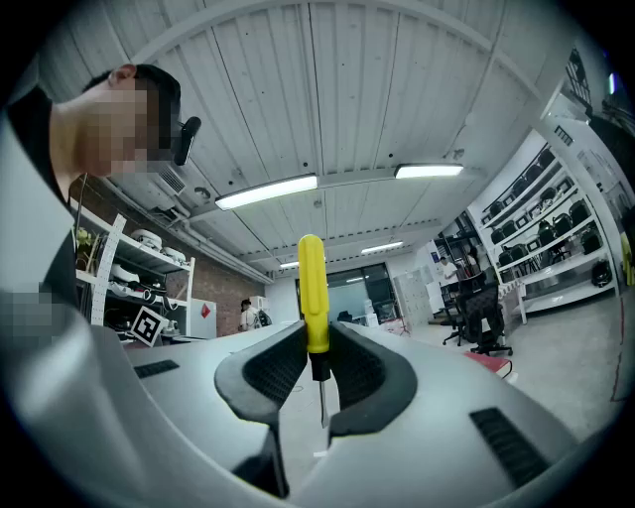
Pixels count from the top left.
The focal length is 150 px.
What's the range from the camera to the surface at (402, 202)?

282.2 centimetres

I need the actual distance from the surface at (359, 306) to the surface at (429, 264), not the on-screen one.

298.2 centimetres

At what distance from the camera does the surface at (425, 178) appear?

220.8 centimetres

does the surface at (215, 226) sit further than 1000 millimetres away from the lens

Yes

